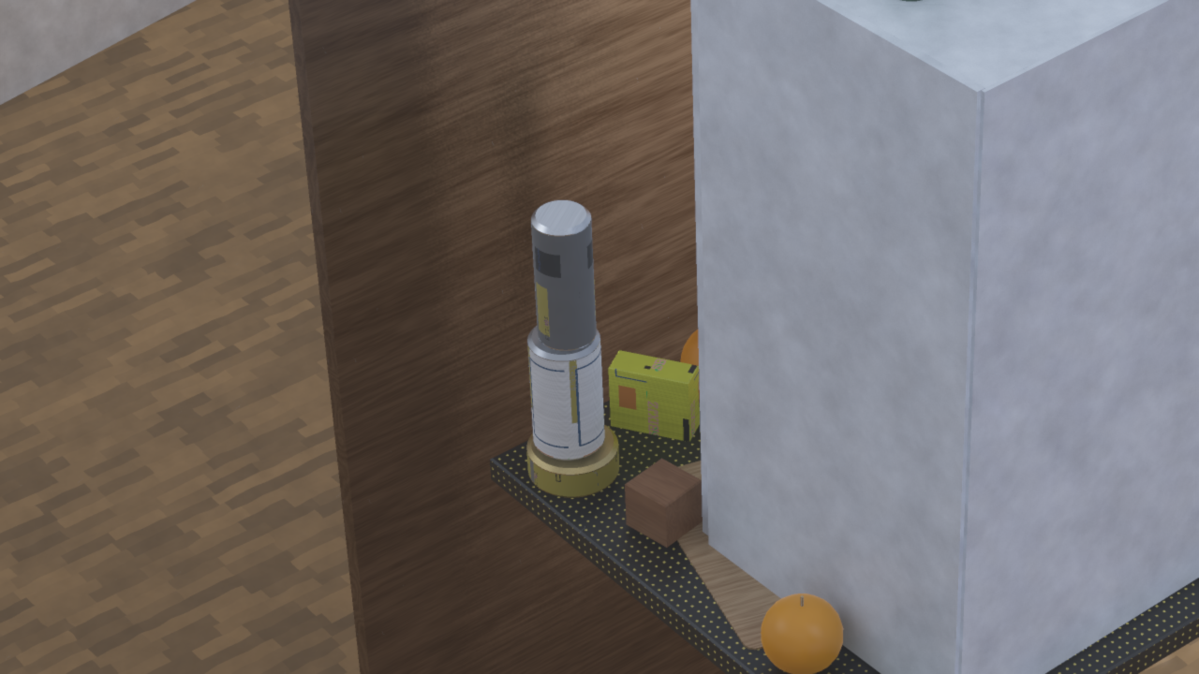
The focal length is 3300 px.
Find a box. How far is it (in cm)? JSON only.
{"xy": [654, 396], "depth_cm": 308.3}
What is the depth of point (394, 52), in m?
3.120
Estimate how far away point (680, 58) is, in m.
3.367
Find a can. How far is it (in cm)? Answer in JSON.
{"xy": [564, 275], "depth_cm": 290.6}
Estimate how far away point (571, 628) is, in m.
3.690
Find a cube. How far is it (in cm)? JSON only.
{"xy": [663, 503], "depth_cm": 294.9}
